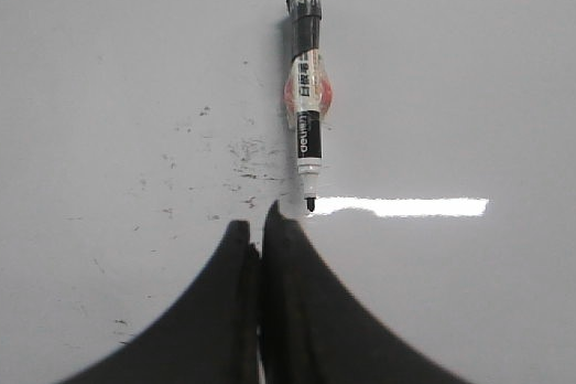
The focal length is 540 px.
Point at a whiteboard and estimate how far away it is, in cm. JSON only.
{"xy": [56, 61], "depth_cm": 35.1}
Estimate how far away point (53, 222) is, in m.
0.33
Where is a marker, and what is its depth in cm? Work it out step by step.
Pixel: (307, 99)
Opposite edges: (284, 98), (332, 98)
Apparent span = 332 − 284 = 48 px
True span ≈ 2.9 cm
Distance from the camera = focal length × true span ÷ apparent span = 540 × 2.9 ÷ 48 = 32.6 cm
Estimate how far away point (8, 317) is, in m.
0.32
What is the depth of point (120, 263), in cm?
32.8
